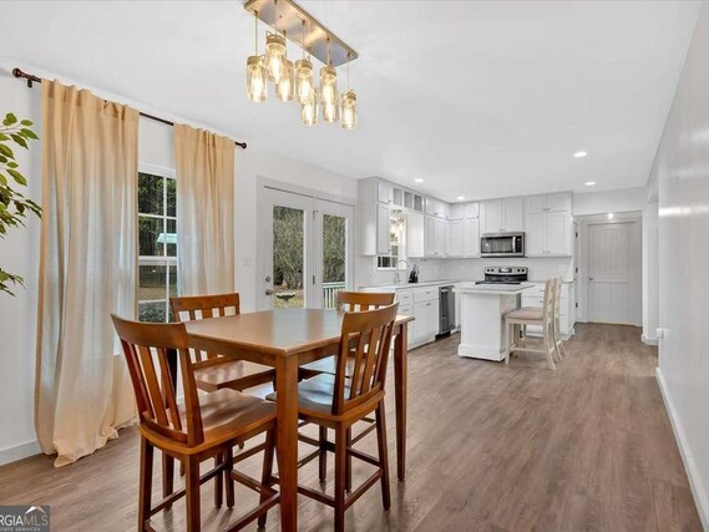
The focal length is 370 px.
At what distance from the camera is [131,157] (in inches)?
109

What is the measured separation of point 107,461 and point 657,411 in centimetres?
395

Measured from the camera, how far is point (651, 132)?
328 centimetres

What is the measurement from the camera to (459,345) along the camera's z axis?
511cm

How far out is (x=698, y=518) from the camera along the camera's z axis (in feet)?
5.50

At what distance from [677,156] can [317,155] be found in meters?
3.11

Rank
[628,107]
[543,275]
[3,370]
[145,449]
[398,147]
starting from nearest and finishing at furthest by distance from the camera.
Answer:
[145,449] < [3,370] < [628,107] < [398,147] < [543,275]

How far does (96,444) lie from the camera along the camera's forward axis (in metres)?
2.49

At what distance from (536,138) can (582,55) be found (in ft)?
4.74

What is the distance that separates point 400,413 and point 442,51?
6.65 feet

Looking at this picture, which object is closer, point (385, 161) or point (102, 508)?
point (102, 508)

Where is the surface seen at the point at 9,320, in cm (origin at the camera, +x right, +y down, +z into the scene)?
(-207, 33, 233)

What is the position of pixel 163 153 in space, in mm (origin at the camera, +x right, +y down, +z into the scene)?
(-1525, -902, 3055)

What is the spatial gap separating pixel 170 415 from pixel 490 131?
3204mm

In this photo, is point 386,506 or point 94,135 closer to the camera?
point 386,506

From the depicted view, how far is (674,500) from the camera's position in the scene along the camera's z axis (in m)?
1.81

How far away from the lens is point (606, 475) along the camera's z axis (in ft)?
6.67

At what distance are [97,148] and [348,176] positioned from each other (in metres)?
2.94

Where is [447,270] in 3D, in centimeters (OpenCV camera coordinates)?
(191, 10, 750)

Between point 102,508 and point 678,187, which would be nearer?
point 102,508

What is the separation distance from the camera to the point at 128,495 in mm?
1983

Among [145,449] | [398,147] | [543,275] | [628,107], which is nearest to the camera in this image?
[145,449]

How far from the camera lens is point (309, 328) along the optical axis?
180 cm
